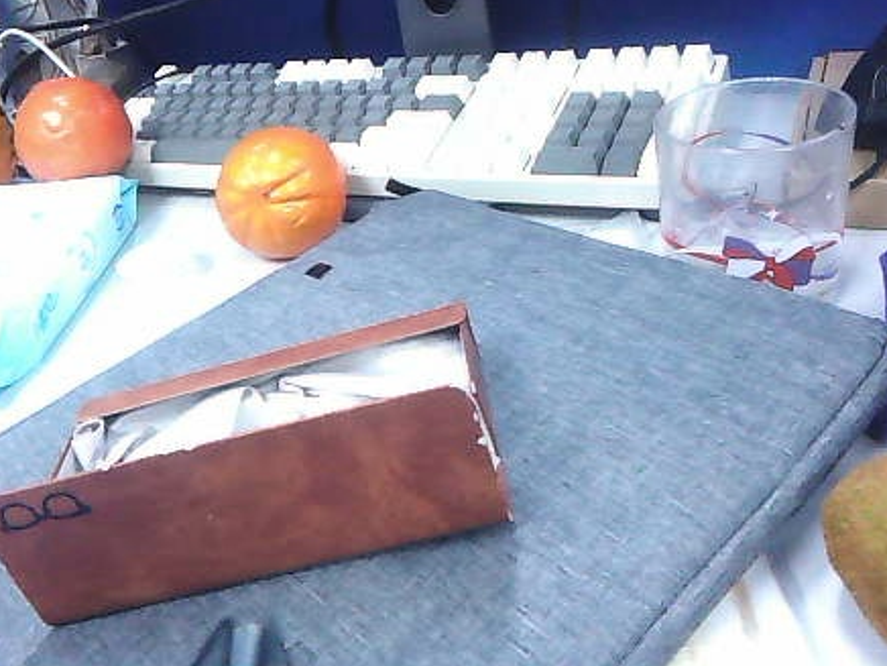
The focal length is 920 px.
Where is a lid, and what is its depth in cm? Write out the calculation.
Location: (249, 506)
Endpoints: (3, 561), (491, 450)
Size in pixels = √((491 - 3)² + (561 - 450)²) = 500 px
Actual size ≈ 15.9 cm
Depth = focal length · actual size / size in pixels = 920 · 15.9 / 500 = 29.3 cm
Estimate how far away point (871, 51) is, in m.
0.473
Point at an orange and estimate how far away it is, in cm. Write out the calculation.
Location: (281, 188)
Endpoints: (226, 226), (334, 153)
Size in pixels = √((334 - 226)² + (226 - 153)²) = 130 px
Actual size ≈ 7.5 cm
Depth = focal length · actual size / size in pixels = 920 · 7.5 / 130 = 53.1 cm
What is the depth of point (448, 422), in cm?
26.2
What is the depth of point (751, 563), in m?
0.281
